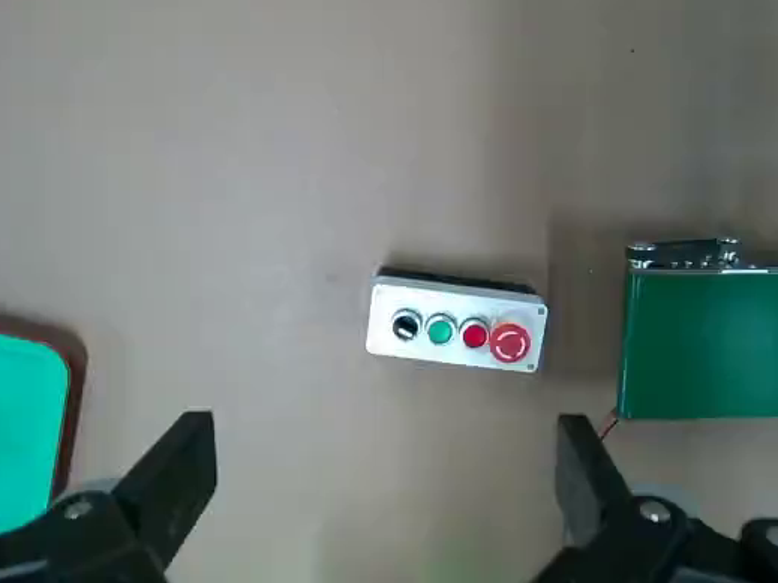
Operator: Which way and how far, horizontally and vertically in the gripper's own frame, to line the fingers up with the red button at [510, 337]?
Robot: 0.086 m to the right / 0.096 m down
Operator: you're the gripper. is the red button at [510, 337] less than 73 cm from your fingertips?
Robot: yes
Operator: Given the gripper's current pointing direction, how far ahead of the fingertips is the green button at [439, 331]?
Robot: 0.390 m
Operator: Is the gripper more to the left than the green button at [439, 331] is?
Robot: yes
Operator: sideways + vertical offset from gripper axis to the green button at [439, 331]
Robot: 0.020 m to the right / 0.092 m down
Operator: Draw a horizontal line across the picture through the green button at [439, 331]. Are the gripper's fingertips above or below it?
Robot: below
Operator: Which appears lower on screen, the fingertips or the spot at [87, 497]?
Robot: the spot at [87, 497]
